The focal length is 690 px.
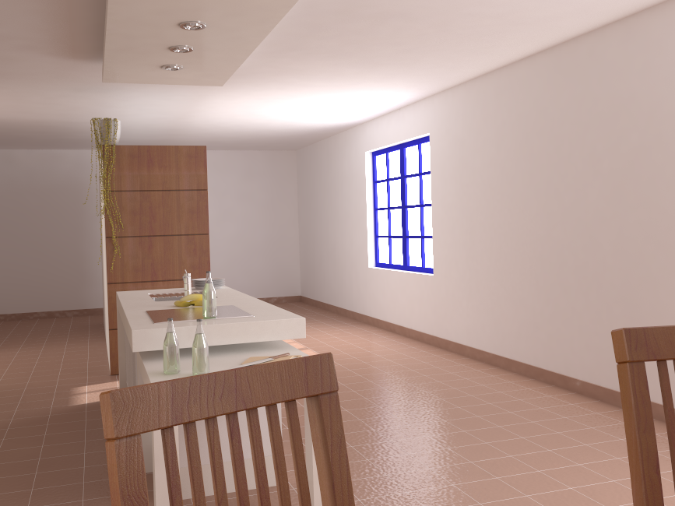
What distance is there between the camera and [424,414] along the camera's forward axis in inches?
178

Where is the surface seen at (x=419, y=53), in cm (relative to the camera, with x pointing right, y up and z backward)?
(60, 148, -510)

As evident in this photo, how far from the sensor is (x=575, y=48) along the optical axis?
4841mm

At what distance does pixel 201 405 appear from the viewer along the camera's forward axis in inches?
34.2

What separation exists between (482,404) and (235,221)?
6.99 meters

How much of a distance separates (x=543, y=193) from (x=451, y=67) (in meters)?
1.27

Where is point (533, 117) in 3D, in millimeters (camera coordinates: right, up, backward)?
(1502, 1037, -5325)

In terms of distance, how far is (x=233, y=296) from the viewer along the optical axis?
453cm

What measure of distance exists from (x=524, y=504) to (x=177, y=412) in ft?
8.55

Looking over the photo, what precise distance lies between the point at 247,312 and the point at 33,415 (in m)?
2.12

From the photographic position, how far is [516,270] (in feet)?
18.5

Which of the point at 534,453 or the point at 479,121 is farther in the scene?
the point at 479,121

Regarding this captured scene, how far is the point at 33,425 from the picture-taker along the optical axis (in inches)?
176

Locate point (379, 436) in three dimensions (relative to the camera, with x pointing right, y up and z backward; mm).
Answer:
(245, -1073, -4084)

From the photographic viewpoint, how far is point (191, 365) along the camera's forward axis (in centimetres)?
304

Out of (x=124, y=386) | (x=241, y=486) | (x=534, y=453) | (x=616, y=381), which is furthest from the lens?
(x=124, y=386)

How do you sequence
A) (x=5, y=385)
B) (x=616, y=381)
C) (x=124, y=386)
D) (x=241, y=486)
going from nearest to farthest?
1. (x=241, y=486)
2. (x=616, y=381)
3. (x=124, y=386)
4. (x=5, y=385)

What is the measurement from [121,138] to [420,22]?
5.97m

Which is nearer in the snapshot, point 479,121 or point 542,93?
point 542,93

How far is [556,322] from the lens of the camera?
5.19 m

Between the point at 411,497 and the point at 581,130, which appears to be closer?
the point at 411,497

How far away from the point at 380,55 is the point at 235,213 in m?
6.28

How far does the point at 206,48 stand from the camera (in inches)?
165
